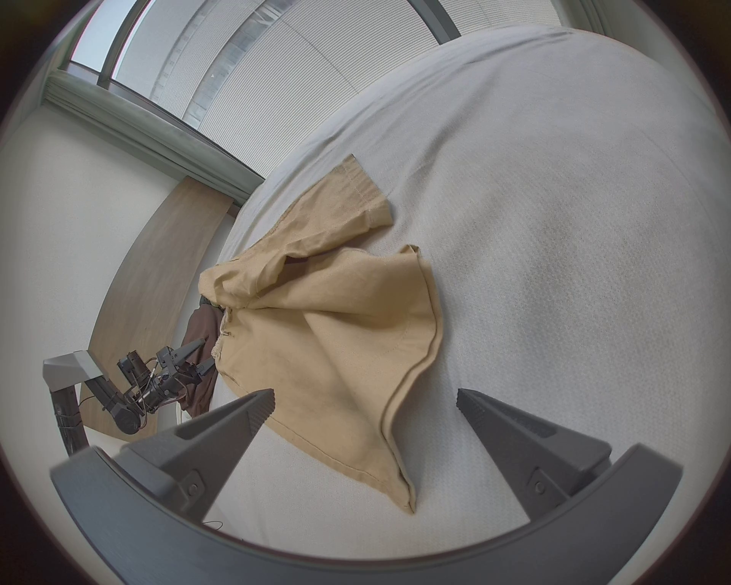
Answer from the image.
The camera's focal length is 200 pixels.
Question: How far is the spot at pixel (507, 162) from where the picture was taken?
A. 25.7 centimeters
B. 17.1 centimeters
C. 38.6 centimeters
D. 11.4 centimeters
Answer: D. 11.4 centimeters

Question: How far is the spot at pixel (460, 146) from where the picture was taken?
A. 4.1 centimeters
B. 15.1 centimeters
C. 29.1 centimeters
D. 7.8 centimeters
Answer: B. 15.1 centimeters

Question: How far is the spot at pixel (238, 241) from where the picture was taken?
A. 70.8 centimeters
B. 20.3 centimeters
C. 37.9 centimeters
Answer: A. 70.8 centimeters

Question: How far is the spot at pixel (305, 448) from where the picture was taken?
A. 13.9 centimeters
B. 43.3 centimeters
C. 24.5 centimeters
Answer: A. 13.9 centimeters

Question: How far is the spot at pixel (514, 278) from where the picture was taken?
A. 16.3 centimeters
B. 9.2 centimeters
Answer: B. 9.2 centimeters

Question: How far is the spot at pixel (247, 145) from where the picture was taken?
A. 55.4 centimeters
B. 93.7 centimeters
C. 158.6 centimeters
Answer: B. 93.7 centimeters

